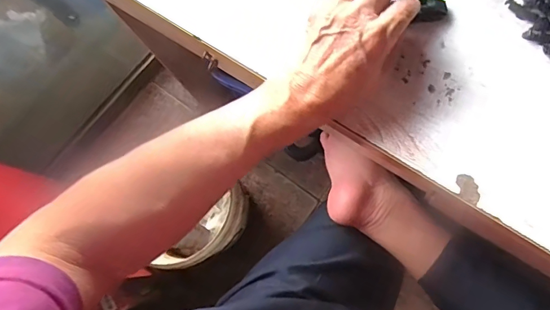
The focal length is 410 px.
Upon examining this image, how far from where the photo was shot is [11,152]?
53.66 inches

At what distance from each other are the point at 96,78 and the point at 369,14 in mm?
1207

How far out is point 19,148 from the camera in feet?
4.475

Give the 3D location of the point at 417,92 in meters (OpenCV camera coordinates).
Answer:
(0.134, -0.059, 0.371)

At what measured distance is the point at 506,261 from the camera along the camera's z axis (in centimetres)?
48.2

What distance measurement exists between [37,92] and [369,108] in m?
1.206

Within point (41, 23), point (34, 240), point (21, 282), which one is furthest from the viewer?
point (41, 23)

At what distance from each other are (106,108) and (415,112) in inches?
43.08

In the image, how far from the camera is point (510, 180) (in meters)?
0.343

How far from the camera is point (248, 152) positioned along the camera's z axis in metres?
0.347

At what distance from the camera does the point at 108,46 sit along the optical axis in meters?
1.299

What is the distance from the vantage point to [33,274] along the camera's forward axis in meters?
0.296

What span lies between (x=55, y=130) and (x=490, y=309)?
133.0 cm

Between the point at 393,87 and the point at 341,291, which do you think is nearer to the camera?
the point at 393,87

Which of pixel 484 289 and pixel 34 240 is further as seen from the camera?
pixel 484 289

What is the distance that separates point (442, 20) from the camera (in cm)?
38.2

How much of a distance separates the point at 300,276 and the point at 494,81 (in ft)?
1.034

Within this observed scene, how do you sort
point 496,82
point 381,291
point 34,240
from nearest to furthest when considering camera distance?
point 34,240
point 496,82
point 381,291

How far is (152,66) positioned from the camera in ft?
4.098

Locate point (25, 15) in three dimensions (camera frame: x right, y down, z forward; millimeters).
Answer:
(-625, -360, 1127)

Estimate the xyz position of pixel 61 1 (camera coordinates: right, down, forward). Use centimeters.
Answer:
(-52.1, -38.5, 108.3)

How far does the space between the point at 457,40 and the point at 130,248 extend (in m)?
0.339
